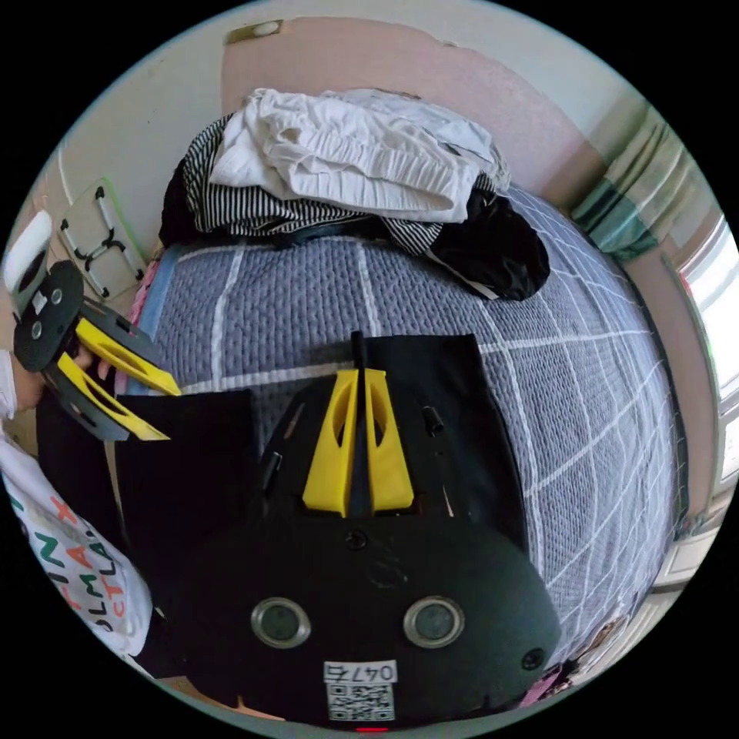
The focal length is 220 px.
**Question:** For this image, is the camera closer to the spot at pixel (199, 305) or not, when compared with the spot at pixel (366, 240)?
**Answer:** Yes.

**Question:** How far off is the spot at pixel (540, 252) from whoever took this picture? [cm]
**Answer:** 24.5 centimetres from the camera.

**Question:** Looking at this photo, what's the depth of the spot at pixel (364, 208)? [cm]
**Answer:** 21.0 centimetres.

